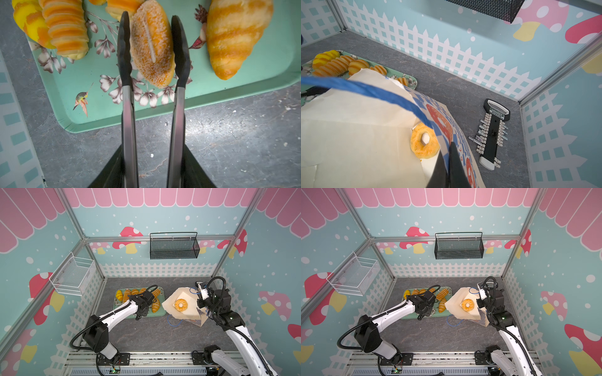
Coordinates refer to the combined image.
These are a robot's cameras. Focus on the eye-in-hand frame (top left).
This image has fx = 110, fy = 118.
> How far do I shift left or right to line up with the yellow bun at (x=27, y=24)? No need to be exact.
Maybe 219 millimetres to the left.
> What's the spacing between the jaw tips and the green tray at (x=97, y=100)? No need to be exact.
Roughly 176 millimetres.
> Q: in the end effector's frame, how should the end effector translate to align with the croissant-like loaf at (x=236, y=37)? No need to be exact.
Shift 100 millimetres to the right and 85 millimetres up.
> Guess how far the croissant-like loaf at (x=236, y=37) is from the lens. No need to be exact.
Roughly 124 millimetres from the viewpoint.
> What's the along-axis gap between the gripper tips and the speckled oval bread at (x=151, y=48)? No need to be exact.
Around 62 millimetres forward.
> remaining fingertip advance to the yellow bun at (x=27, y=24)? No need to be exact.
The yellow bun at (x=27, y=24): 157 millimetres.
